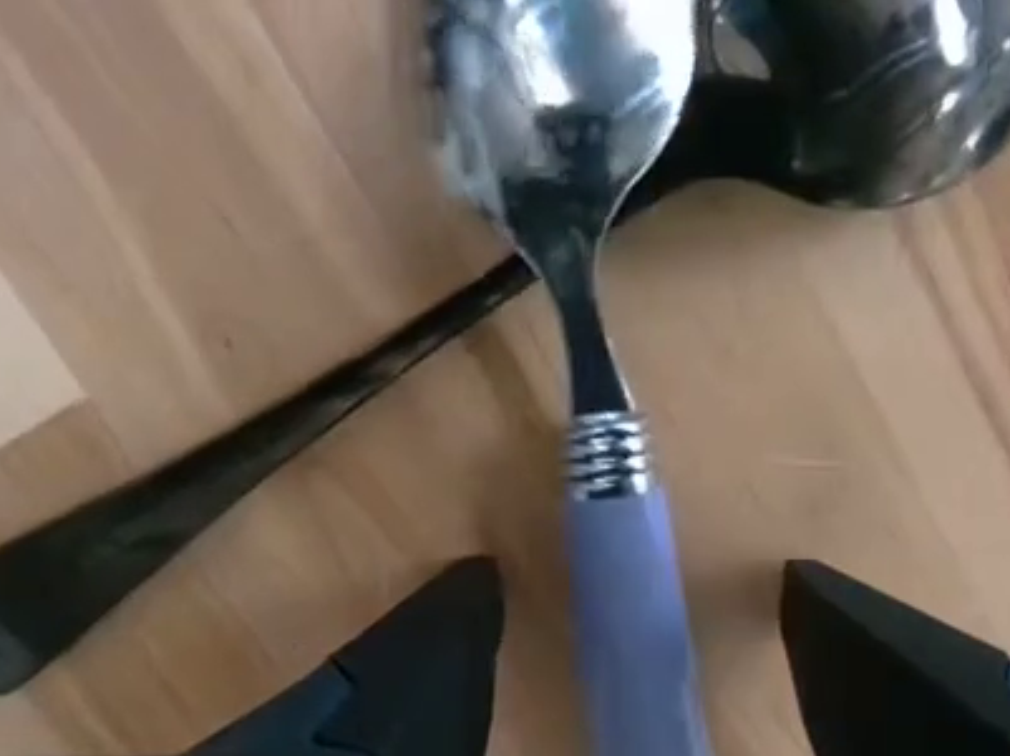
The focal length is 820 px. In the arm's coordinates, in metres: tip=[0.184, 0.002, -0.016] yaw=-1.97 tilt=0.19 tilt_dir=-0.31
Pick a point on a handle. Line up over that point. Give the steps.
Handle: pixel (633, 641)
Spot straight below the gripper: (658, 588)
Offset right in the picture ~ -0.004 m
Offset up in the picture ~ -0.003 m
Picture right, in the arm's axes = (cos(yaw), sin(yaw)) = (cos(-1.97), sin(-1.97)) = (-0.389, -0.921)
Picture up, in the arm's axes = (-sin(yaw), cos(yaw)) = (0.921, -0.389)
Move = offset right * picture right + offset up * picture up = -0.004 * (-0.389, -0.921) + (-0.003) * (0.921, -0.389) = (-0.001, 0.005) m
Goal = tip + move = (0.184, 0.002) + (-0.001, 0.005) = (0.183, 0.007) m
Distance to move = sqrt((-0.001)**2 + 0.005**2) = 0.005 m
Lined up to begin with (within 0.02 m)? 0.005 < 0.02, so yes
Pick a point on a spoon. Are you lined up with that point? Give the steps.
Spoon: pixel (870, 94)
Spot straight below the gripper: (658, 588)
Offset right in the picture ~ 0.020 m
Offset up in the picture ~ 0.059 m
Picture right, in the arm's axes = (cos(yaw), sin(yaw)) = (cos(-1.97), sin(-1.97)) = (-0.389, -0.921)
Picture up, in the arm's axes = (-sin(yaw), cos(yaw)) = (0.921, -0.389)
Move = offset right * picture right + offset up * picture up = 0.020 * (-0.389, -0.921) + 0.059 * (0.921, -0.389) = (0.047, -0.041) m
Goal = tip + move = (0.184, 0.002) + (0.047, -0.041) = (0.231, -0.039) m
Distance to move = sqrt(0.047**2 + (-0.041)**2) = 0.062 m
Lined up (within 0.02 m)? 0.062 >= 0.02, so no
